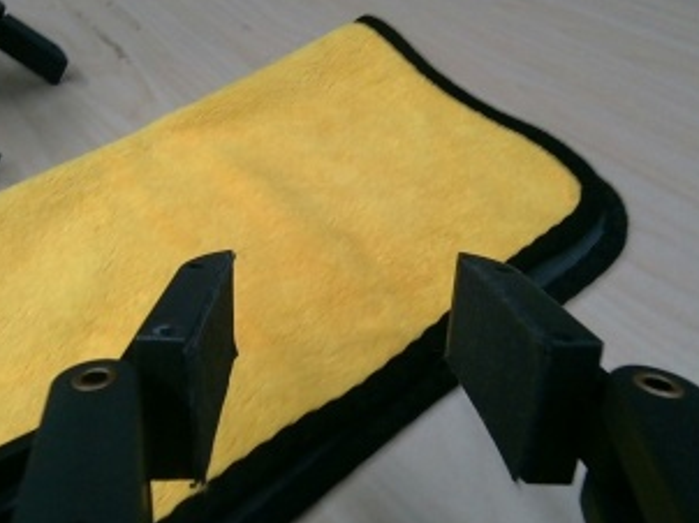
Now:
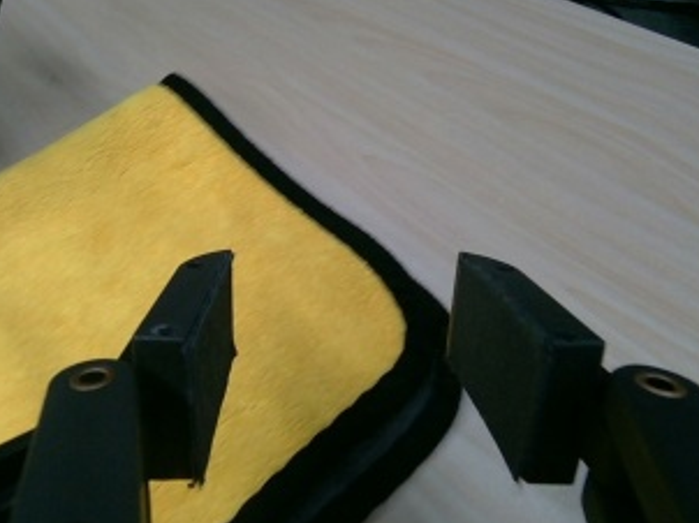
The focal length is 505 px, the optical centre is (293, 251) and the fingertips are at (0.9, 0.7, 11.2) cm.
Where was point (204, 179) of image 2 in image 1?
[398, 91]
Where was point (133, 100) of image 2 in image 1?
[336, 33]
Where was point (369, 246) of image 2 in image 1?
[541, 137]
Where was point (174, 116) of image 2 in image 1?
[371, 45]
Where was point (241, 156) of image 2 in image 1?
[426, 75]
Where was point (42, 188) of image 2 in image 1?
[272, 92]
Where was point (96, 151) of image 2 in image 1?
[311, 67]
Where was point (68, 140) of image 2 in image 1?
[289, 59]
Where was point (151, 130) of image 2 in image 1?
[353, 55]
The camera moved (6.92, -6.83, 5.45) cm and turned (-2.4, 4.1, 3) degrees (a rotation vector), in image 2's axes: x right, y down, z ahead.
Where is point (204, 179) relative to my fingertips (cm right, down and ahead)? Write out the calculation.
Match in image 1: (398, 91)
Lens distortion: small
Without the rotation = (398, 91) rotated by (2.4, -4.1, -3) degrees = (353, 65)
Shift in x = 353 - 204 = 149 px
Pixels from centre = 353 - 293 = 60 px
Depth = (focal length · move right - pixels from centre · move ahead) / shift = (505 · 6.92 - 60 · 5.45) / 149 = (3494.6 - 327) / 149 = 3167.6 / 149 = 21.3 cm
Right of the camera = (x - centre x) · depth / focal length = (204 - 293) · 21.3 / 505 = -3.8 cm
Down from the camera = (y - centre y) · depth / focal length = (179 - 251) · 21.3 / 505 = -3.0 cm
From the fingertips = (right, down, depth) - fingertips = (-3.8, -3.0, 21.3) - (0.9, 0.7, 11.2) = (-4.7, -3.7, 10.1) cm
Between the fingers? no
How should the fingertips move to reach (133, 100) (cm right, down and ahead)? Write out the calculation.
Match in image 1: (336, 33)
Lens distortion: small
Without the rotation = (336, 33) rotated by (2.4, -4.1, -3) degrees = (288, 7)
Shift in x = 288 - 133 = 155 px
Pixels from centre = 288 - 293 = -5 px
Depth = (focal length · move right - pixels from centre · move ahead) / shift = (505 · 6.92 - (-5) · 5.45) / 155 = (3494.6 - (-27.25)) / 155 = 3521.85 / 155 = 22.7 cm
Right of the camera = (x - centre x) · depth / focal length = (133 - 293) · 22.7 / 505 = -7.2 cm
Down from the camera = (y - centre y) · depth / focal length = (100 - 251) · 22.7 / 505 = -6.8 cm
From the fingertips = (right, down, depth) - fingertips = (-7.2, -6.8, 22.7) - (0.9, 0.7, 11.2) = (-8.1, -7.5, 11.5) cm
Between the fingers? no
